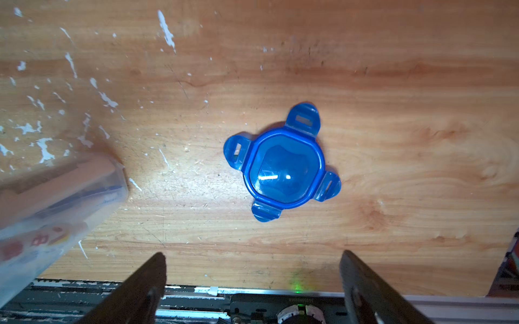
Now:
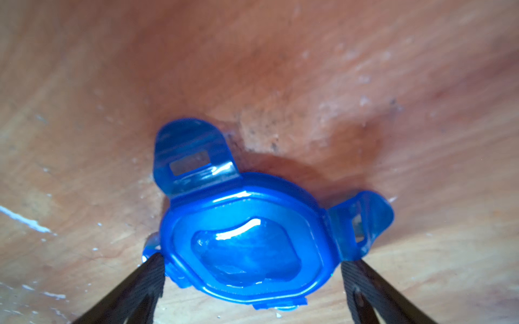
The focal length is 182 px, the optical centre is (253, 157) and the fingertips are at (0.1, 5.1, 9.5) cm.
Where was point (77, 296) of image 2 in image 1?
[126, 110]
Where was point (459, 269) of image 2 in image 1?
[362, 176]
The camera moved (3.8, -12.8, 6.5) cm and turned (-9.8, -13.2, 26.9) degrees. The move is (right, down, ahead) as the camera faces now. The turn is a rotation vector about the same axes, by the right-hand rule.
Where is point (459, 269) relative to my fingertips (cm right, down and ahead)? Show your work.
Same point in image 1: (362, 176)
Lens distortion: small
With the camera's turn undone = (362, 176) rotated by (9.8, 13.2, -26.9) degrees = (420, 72)
Shift in y = 72 − 269 = -197 px
Pixels from centre = 72 − 157 = -85 px
Depth = (focal length × move down − pixels from centre × move ahead) / shift = (182 × (-12.8) − (-85) × 6.5) / (-197) = (-2329.6 − (-552.5)) / (-197) = -1777.1 / (-197) = 9.0 cm
Right of the camera ≈ 10.3 cm
Down from the camera ≈ 5.2 cm
Offset = (right, down, depth) − fingertips = (10.3, 5.2, 9.0) − (0.1, 5.1, 9.5) = (10.2, 0.1, -0.5) cm
Is that point where the fingertips would close? no
